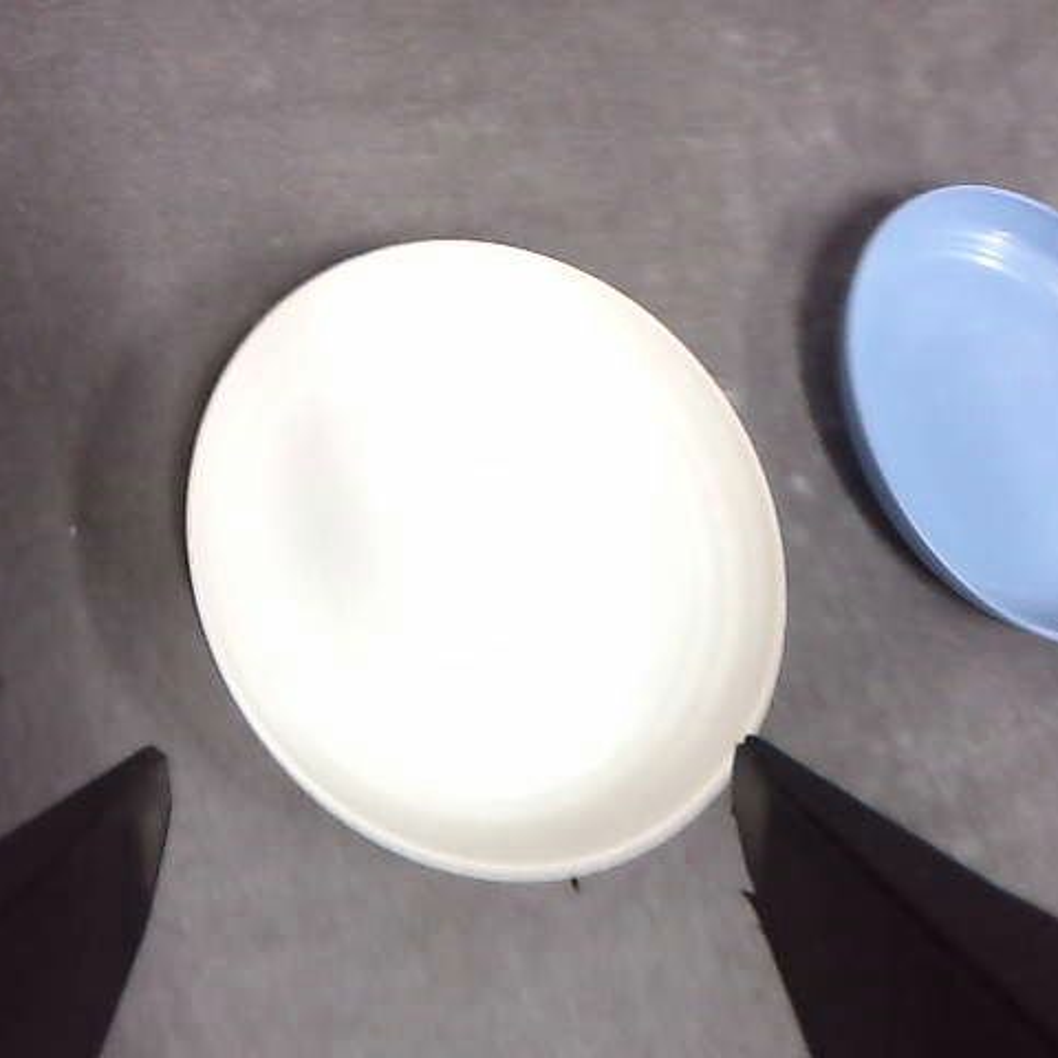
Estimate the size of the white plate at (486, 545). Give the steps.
True size ≈ 20.2 cm
Edge pixels: (305, 287), (669, 833)
Apparent size = sqrt((669 - 305)^2 + (833 - 287)^2) = 656 px
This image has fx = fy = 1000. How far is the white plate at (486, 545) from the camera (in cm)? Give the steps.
Depth = focal length * true size / apparent size = 1000 * 20.2 / 656 = 30.8 cm
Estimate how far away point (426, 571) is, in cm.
32.4
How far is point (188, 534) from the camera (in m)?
0.279
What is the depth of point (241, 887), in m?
0.286
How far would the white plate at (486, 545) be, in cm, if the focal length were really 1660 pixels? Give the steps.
Depth = focal length * true size / apparent size = 1660 * 20.2 / 656 = 51.1 cm
